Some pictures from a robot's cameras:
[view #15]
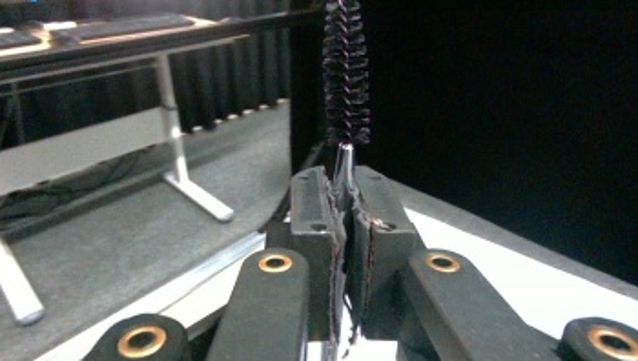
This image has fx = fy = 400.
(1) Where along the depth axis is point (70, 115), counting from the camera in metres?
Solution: 1.65 metres
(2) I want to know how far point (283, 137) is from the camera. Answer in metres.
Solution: 2.32 metres
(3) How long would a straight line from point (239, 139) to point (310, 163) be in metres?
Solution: 0.85 metres
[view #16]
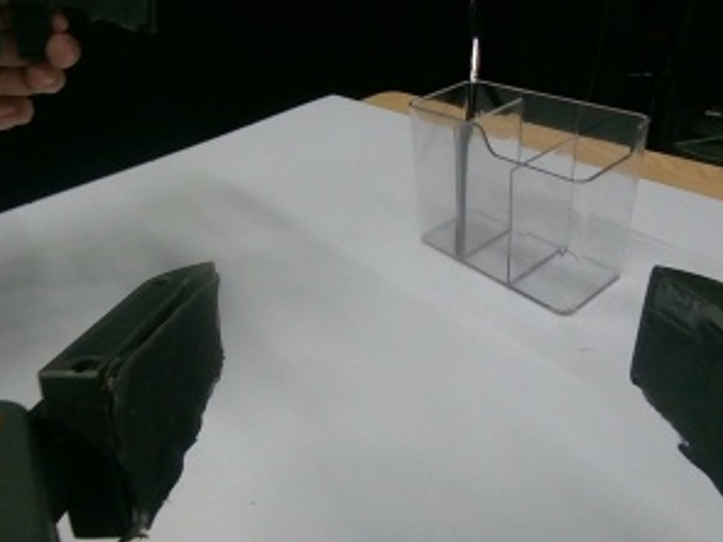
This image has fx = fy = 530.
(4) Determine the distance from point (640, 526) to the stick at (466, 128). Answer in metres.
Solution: 0.21 metres
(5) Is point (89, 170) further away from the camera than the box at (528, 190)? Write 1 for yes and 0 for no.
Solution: 1
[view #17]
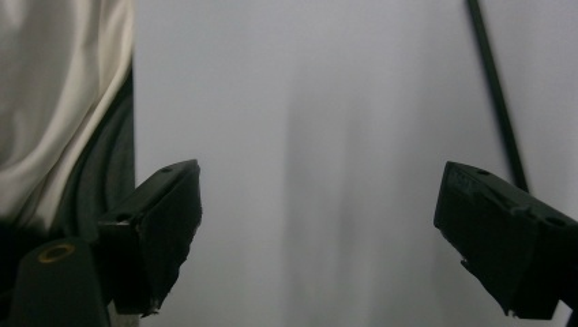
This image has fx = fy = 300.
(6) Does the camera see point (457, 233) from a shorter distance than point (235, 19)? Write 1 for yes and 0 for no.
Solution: 1
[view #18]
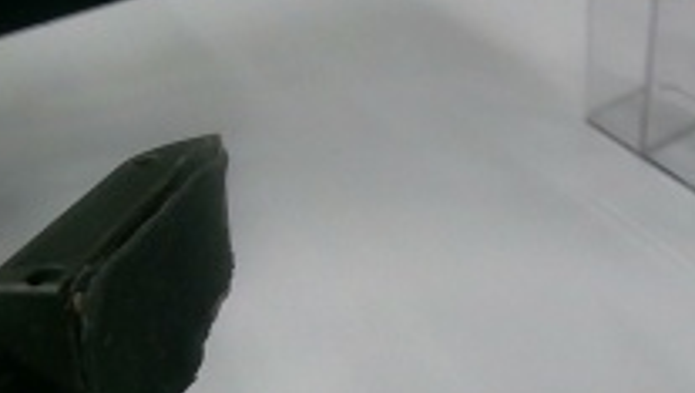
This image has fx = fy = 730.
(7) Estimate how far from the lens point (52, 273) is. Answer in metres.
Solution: 0.07 metres
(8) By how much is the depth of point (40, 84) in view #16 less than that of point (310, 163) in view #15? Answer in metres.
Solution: 1.28 metres
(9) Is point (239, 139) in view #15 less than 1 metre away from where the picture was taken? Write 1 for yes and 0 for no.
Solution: 0
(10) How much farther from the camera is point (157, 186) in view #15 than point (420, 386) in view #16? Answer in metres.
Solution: 1.54 metres
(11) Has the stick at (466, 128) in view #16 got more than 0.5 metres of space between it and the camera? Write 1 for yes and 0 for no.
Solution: 0
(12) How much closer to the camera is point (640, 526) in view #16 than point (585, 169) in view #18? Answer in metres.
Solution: 0.13 metres
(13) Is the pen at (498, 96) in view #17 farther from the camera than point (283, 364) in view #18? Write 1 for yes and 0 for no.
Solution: 0
